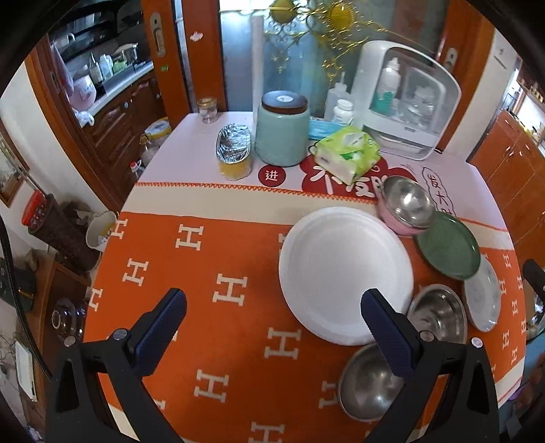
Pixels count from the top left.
Q1. How much further from the lens than the small steel bowl near (x=366, y=385) is the pink-sided steel bowl near (x=405, y=204)?
A1. 14.3cm

Q2. In this picture, how far from the camera is the teal jar near (x=281, y=128)?
A2. 34.6cm

Q3. How much distance separates the camera from the foil-topped cup near (x=233, y=152)?
A3. 38.2cm

Q4. What is the distance between the camera and point (x=143, y=140)?
A4. 116.5cm

Q5. Distance of the larger steel bowl near (x=439, y=315) from the lens?
A5. 25.7cm

